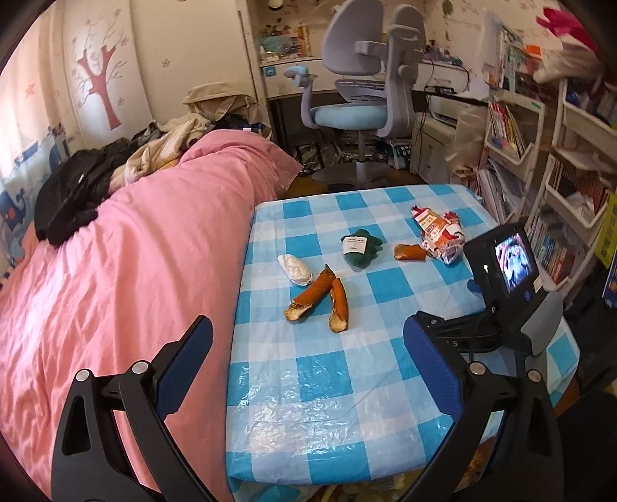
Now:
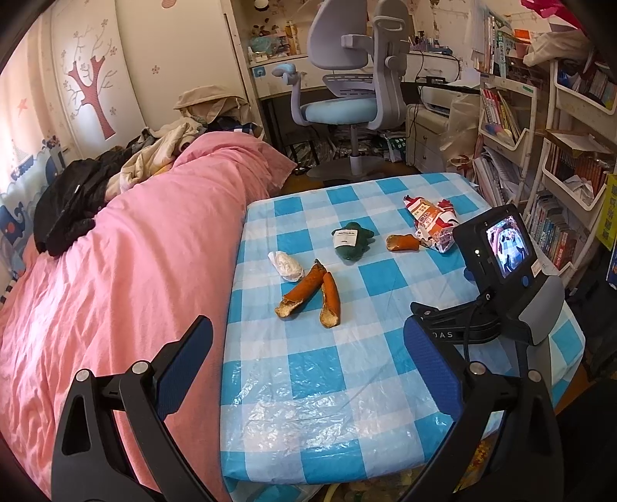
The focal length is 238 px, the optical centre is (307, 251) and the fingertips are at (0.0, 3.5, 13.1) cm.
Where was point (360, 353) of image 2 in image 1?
[366, 358]
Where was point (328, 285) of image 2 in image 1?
[337, 291]
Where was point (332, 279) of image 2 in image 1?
[341, 285]
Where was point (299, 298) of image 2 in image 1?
[308, 302]
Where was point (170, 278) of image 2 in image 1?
[177, 275]
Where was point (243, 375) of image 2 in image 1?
[250, 377]
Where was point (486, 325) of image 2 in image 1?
[489, 336]
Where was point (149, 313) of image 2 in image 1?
[155, 310]
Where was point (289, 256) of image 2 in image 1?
[298, 260]
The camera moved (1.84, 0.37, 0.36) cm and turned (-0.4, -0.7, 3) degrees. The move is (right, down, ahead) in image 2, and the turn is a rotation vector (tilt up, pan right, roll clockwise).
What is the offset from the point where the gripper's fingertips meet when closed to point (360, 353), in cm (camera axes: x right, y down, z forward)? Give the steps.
Match in image 1: (366, 358)
Lens distortion: too large to triangulate
Depth ≈ 24.3 cm
Right of the camera ≈ 5.9 cm
Down from the camera ≈ 11.3 cm
Offset = (right, down, depth) - fingertips = (5.9, 11.3, 24.3) - (0.0, 3.5, 13.1) = (5.9, 7.8, 11.2) cm
Between the fingers? no
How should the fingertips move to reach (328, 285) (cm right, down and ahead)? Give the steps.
Match in image 1: (337, 291)
Lens distortion: small
With the camera's turn undone = (337, 291) rotated by (0.4, 0.7, -3) degrees = (342, 288)
Shift in x = 342 - 328 = 14 px
Pixels from centre = 342 - 307 = 35 px
Depth = (focal length * move right - pixels from centre * move ahead) / shift = (238 * 1.84 - 35 * 0.36) / 14 = (437.92 - 12.6) / 14 = 425.32 / 14 = 30.4 cm
Right of the camera = (x - centre x) * depth / focal length = (328 - 307) * 30.4 / 238 = 2.7 cm
Down from the camera = (y - centre y) * depth / focal length = (285 - 251) * 30.4 / 238 = 4.3 cm
Offset = (right, down, depth) - fingertips = (2.7, 4.3, 30.4) - (0.0, 3.5, 13.1) = (2.7, 0.8, 17.3) cm
Between the fingers? no
